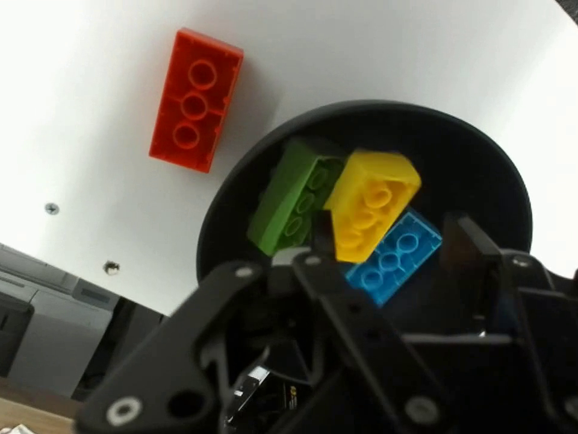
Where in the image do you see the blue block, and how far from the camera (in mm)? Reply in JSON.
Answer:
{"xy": [399, 258], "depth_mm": 246}

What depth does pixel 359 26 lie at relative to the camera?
22.7 centimetres

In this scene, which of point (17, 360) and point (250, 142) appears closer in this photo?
point (250, 142)

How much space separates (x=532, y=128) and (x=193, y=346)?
0.826ft

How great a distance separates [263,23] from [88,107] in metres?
0.10

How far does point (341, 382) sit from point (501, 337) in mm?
41

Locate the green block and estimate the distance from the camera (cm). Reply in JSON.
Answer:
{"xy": [286, 196], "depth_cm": 21.7}

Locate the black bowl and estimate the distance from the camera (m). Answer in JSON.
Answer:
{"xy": [474, 169], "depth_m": 0.225}

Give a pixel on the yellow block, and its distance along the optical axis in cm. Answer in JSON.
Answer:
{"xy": [372, 202], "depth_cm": 19.7}

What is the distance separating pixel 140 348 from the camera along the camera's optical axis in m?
0.09

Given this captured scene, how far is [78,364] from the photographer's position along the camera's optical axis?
1.02 meters

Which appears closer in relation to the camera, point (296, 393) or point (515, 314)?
point (515, 314)

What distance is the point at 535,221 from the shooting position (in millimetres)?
296

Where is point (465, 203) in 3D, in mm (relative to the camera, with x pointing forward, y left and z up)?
(251, -102, 8)

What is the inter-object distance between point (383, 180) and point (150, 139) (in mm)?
135

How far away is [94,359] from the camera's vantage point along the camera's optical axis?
3.423 ft

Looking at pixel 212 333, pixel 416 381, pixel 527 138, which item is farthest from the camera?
pixel 527 138

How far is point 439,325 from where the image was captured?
267 mm

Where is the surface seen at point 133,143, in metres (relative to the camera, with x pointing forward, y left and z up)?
(0.252, 0.086, 0.041)

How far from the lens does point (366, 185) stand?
0.637 ft

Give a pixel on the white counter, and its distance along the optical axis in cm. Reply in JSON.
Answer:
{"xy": [11, 90], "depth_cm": 23.5}

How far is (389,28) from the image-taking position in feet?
0.75
